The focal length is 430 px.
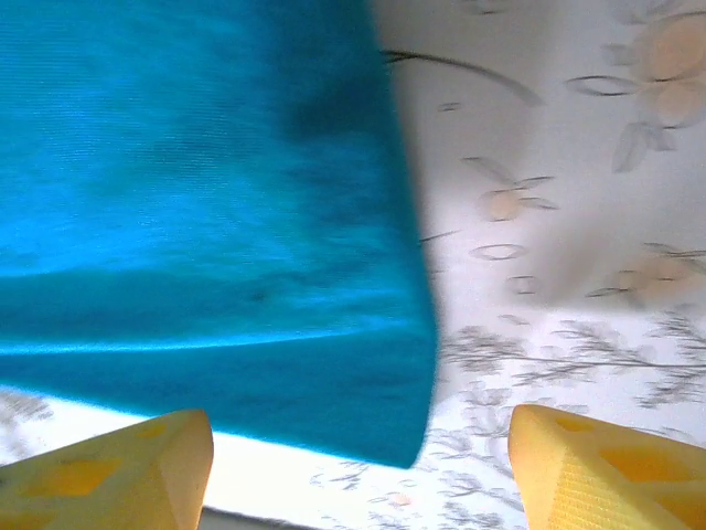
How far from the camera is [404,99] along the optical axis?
0.094 m

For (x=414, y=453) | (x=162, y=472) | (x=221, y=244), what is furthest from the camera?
(x=414, y=453)

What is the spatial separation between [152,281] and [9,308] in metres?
0.066

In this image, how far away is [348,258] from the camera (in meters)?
0.120

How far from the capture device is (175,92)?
0.341ft

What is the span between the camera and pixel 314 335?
0.137m

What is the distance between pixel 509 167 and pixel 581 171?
1.5cm

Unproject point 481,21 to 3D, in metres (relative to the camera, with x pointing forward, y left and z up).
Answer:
(0.083, -0.024, 0.047)

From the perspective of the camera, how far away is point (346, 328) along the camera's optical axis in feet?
0.438

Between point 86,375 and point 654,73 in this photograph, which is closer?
point 654,73

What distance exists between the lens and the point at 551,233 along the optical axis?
0.100m

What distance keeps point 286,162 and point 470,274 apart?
0.181ft

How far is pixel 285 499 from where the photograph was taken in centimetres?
20.5

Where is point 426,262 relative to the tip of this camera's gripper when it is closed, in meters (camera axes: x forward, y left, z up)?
(0.021, -0.017, 0.036)

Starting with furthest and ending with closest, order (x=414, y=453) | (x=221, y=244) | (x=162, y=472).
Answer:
(x=414, y=453), (x=221, y=244), (x=162, y=472)

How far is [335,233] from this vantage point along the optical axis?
11.7 centimetres

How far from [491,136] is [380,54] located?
0.030 meters

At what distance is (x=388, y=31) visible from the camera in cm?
8.8

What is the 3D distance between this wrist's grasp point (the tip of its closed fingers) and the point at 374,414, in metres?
0.051

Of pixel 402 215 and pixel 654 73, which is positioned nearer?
pixel 654 73

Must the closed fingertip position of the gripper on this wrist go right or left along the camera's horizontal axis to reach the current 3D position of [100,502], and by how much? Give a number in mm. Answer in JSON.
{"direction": "left", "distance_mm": 36}

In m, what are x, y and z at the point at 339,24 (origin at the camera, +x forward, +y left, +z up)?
(0.088, 0.003, 0.049)

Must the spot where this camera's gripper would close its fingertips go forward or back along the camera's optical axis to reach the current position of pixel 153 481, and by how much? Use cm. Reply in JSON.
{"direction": "back", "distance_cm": 2.4}

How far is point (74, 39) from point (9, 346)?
121 mm

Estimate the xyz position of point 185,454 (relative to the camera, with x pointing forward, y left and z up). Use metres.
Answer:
(0.081, 0.032, -0.036)

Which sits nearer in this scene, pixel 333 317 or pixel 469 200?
pixel 469 200

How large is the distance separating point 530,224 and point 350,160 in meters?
0.045
